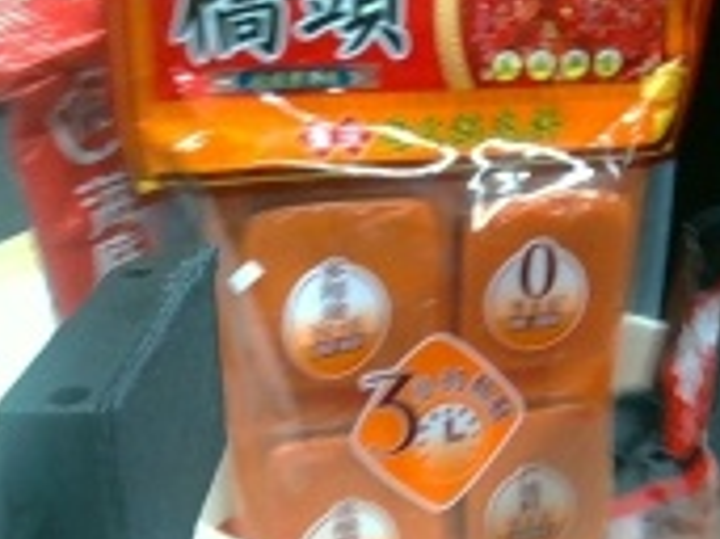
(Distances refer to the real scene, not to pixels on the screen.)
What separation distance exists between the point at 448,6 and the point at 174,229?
103 mm

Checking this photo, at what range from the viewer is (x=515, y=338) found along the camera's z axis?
298 millimetres

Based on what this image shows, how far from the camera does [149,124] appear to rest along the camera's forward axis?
25.8 cm

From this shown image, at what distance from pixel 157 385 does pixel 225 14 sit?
0.615ft

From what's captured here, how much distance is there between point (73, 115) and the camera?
25.6 centimetres

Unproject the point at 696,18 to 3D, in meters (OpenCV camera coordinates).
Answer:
(0.108, -0.080, 0.295)

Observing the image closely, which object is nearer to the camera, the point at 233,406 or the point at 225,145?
the point at 225,145

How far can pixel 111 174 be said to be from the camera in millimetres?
271

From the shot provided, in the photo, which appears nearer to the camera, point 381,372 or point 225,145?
point 225,145

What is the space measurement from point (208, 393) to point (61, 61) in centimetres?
16.3

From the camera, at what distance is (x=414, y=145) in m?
0.277

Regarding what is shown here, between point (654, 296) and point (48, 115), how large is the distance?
0.694 ft

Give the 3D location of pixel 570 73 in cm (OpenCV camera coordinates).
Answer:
(6.6, -6.0, 28.7)

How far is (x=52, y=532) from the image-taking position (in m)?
0.077

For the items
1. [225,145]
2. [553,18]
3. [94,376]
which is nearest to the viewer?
[94,376]

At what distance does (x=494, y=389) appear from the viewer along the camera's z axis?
301 mm

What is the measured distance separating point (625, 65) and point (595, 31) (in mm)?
15

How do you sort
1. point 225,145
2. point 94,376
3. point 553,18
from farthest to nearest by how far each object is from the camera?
point 553,18 → point 225,145 → point 94,376

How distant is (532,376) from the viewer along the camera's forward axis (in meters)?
0.304

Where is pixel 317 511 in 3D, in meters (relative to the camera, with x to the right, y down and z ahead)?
(-0.013, 0.079, 0.292)

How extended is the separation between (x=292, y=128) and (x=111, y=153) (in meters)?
0.052

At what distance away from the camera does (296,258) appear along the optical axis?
272 millimetres

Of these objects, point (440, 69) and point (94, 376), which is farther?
point (440, 69)
